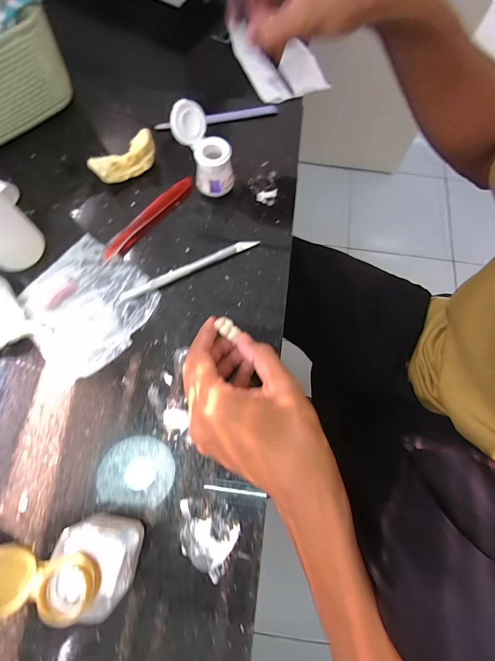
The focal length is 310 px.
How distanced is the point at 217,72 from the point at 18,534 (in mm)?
578

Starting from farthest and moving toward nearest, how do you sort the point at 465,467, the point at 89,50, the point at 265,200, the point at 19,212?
the point at 89,50 → the point at 265,200 → the point at 19,212 → the point at 465,467

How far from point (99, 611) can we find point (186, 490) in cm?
8.1

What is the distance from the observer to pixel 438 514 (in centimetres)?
19.2

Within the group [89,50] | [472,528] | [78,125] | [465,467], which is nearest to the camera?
[472,528]

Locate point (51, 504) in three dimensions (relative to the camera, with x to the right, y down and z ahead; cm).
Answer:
(-14.6, 13.0, 23.5)

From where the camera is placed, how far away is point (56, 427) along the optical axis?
0.254m

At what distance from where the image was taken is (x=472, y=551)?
165 millimetres

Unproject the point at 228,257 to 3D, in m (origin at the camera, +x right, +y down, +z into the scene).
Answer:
(-0.019, -0.071, 0.306)

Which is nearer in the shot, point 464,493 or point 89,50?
point 464,493

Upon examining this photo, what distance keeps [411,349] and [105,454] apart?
18.25 inches

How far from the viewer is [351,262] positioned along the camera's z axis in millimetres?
599

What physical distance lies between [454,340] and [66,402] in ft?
1.322

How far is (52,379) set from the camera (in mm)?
264

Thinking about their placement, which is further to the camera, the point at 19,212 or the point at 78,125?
the point at 78,125

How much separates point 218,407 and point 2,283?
0.756ft

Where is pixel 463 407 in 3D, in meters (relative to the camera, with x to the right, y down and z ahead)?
(0.221, 0.079, 0.322)

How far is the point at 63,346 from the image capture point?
0.897ft

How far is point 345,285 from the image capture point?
0.573 m

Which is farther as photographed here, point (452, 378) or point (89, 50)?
point (89, 50)

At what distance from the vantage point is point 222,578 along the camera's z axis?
0.224 m

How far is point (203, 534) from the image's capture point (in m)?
0.233

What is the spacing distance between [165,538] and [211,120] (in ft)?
1.360
